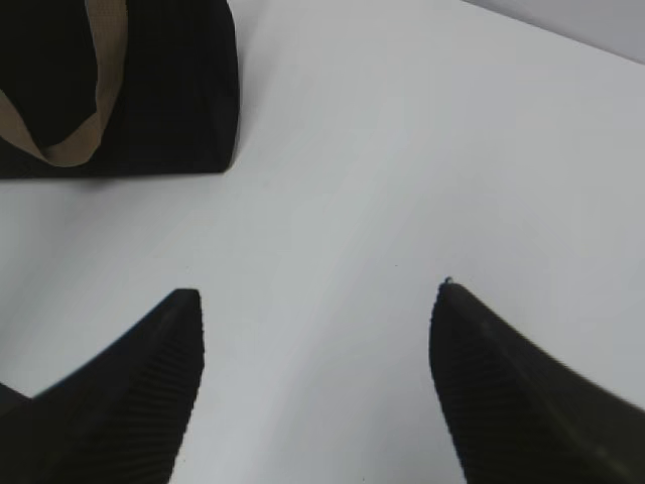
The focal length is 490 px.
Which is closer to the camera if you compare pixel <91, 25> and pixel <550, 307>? pixel <91, 25>
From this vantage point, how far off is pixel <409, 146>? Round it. about 19 inches
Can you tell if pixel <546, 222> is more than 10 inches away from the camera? yes
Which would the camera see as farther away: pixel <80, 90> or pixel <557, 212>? pixel <557, 212>
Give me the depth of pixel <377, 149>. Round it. about 19 inches
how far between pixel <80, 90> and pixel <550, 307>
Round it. about 16 inches
